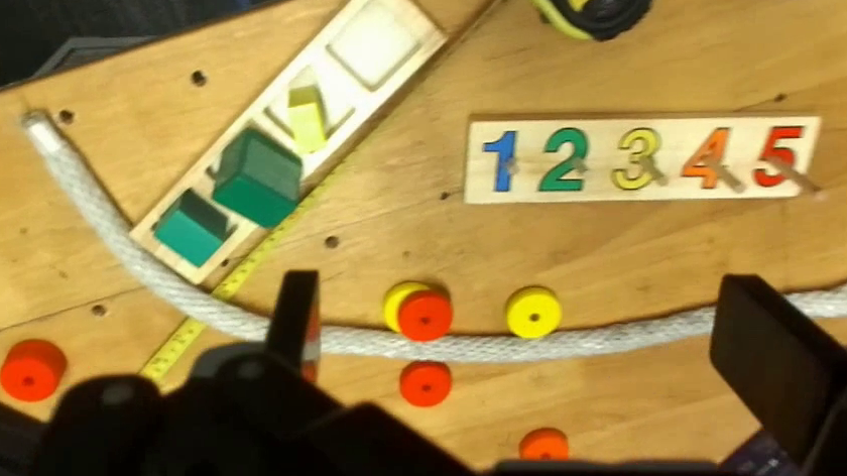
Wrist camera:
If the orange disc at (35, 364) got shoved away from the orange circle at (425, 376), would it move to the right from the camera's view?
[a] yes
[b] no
b
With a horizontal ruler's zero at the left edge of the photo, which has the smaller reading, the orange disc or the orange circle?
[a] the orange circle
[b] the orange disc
b
